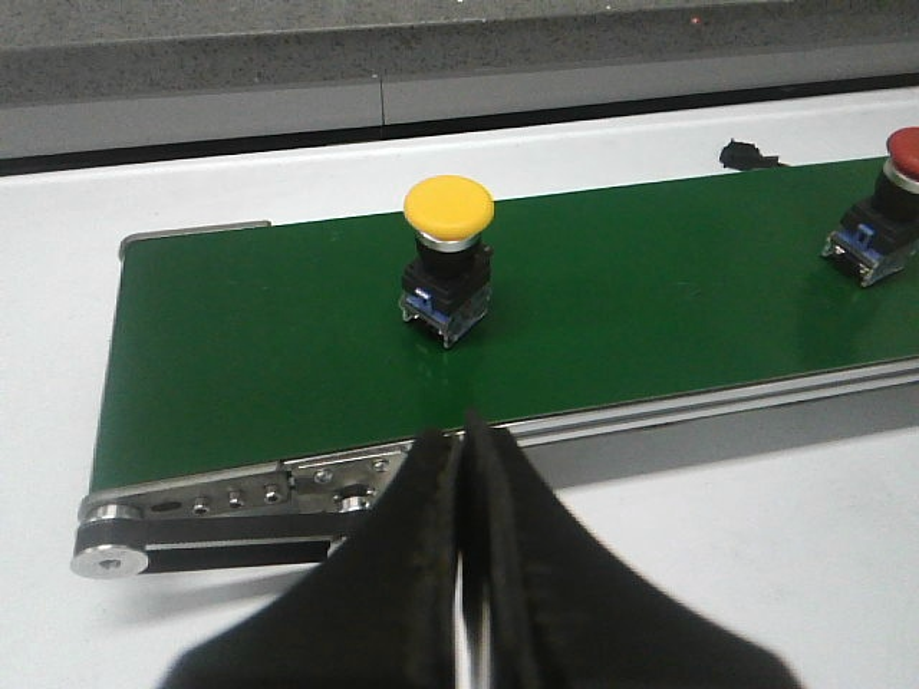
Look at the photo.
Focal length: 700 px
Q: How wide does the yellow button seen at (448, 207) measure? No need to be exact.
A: 4 cm.
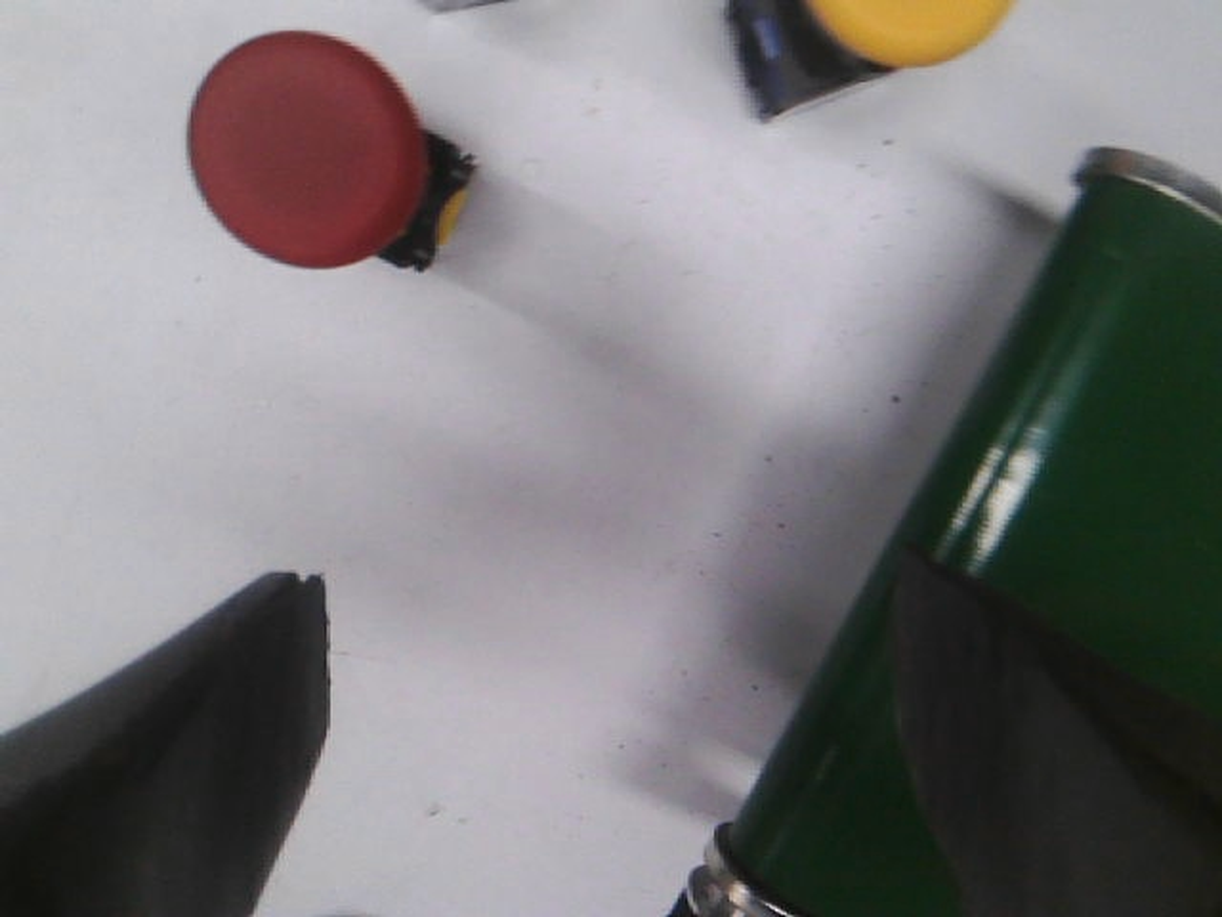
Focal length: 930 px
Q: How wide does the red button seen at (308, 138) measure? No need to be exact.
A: 4 cm.
